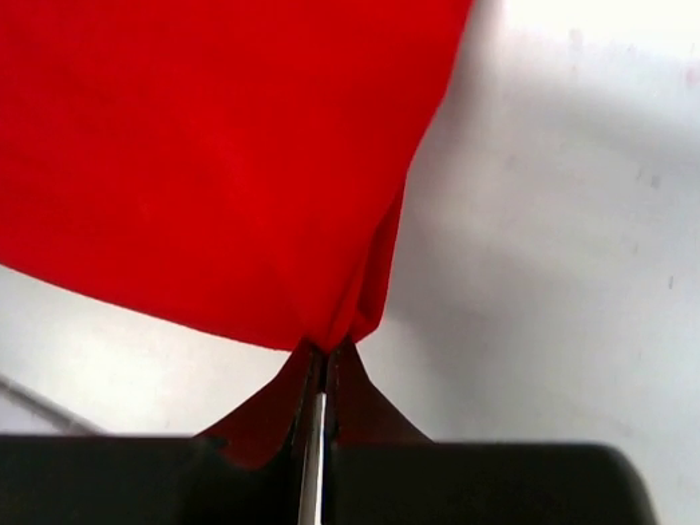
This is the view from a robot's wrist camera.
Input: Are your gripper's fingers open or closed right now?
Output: Closed, or nearly so
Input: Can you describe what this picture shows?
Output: A dark gripper is pinching the corner of a piece of red fabric above a whitish surface with a few faint marks on it.
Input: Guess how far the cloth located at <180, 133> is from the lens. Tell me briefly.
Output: Around 19.4 cm.
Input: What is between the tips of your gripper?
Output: A corner of red fabric
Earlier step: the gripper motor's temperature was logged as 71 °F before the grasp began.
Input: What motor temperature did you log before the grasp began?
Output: I logged a gripper motor temperature of 71 °F.
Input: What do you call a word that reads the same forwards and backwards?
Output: A palindrome
